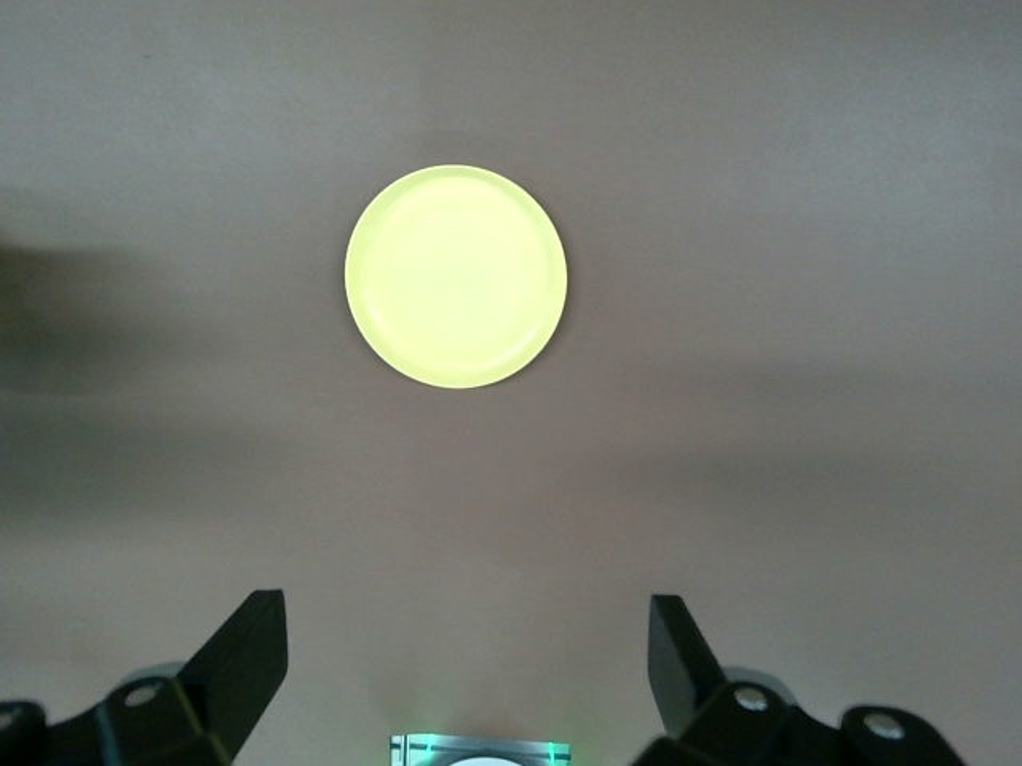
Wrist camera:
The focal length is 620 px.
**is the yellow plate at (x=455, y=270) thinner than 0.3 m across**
yes

